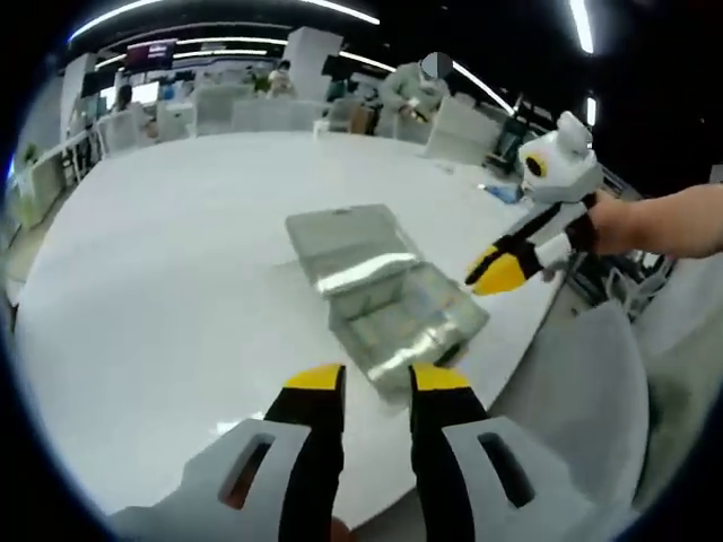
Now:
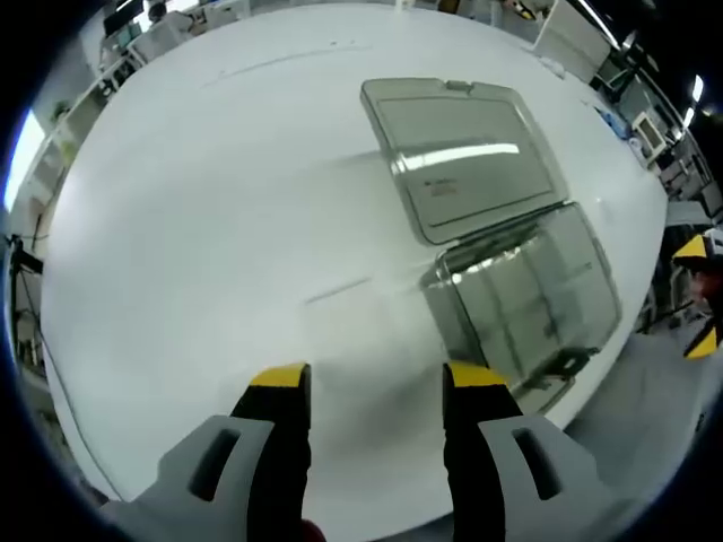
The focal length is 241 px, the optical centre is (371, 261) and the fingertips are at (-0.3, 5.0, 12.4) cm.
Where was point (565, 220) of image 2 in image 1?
[424, 274]
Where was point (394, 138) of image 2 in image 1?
[305, 251]
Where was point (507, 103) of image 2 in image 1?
[379, 214]
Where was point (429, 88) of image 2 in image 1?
[326, 215]
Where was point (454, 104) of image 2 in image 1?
[344, 221]
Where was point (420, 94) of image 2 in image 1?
[321, 220]
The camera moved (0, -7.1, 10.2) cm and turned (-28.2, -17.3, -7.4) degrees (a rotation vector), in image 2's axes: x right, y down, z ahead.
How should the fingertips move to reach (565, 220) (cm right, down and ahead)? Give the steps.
Same point in image 1: (424, 274)
Lens distortion: too large to triangulate
Depth ≈ 16.4 cm
Right of the camera ≈ 17.6 cm
Down from the camera ≈ -3.7 cm
From the fingertips = (right, down, depth) - fingertips = (17.6, -3.7, 16.4) - (-0.3, 5.0, 12.4) = (17.9, -8.7, 4.0) cm
Would the fingertips close on that exact spot? no
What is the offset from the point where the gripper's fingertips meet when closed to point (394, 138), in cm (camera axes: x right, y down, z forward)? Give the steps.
Same point in image 1: (305, 251)
Lens distortion: too large to triangulate
Depth ≈ 13.3 cm
Right of the camera ≈ 1.4 cm
Down from the camera ≈ -7.6 cm
From the fingertips = (right, down, depth) - fingertips = (1.4, -7.6, 13.3) - (-0.3, 5.0, 12.4) = (1.7, -12.6, 0.9) cm
Would the fingertips close on that exact spot? no
